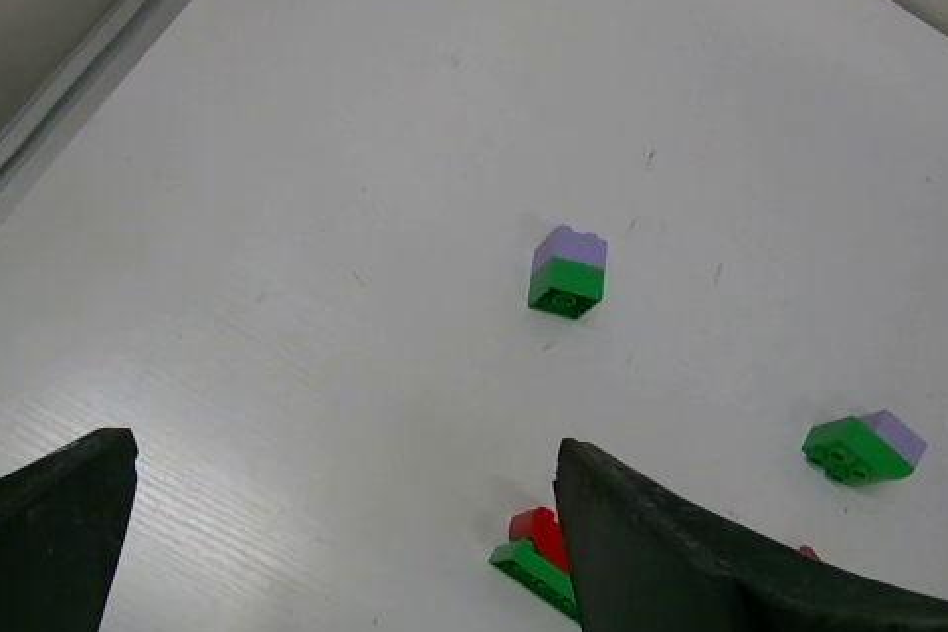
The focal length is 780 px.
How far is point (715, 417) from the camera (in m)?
0.458
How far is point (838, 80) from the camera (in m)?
0.566
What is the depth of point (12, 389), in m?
0.380
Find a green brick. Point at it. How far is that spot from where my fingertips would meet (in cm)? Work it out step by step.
Where the fingertips would meet: pixel (340, 453), depth ≈ 14.9 cm
Green brick: pixel (844, 446), depth ≈ 43.9 cm
Ahead = object depth − fingertip depth = 43.9 − 14.9 = 29.0 cm
Right of the fingertips ≈ 27.5 cm
Down from the fingertips ≈ 2.9 cm
Distance = √(ahead² + right² + down²) = √(29.0² + 27.5² + 2.9²) = 40.1 cm
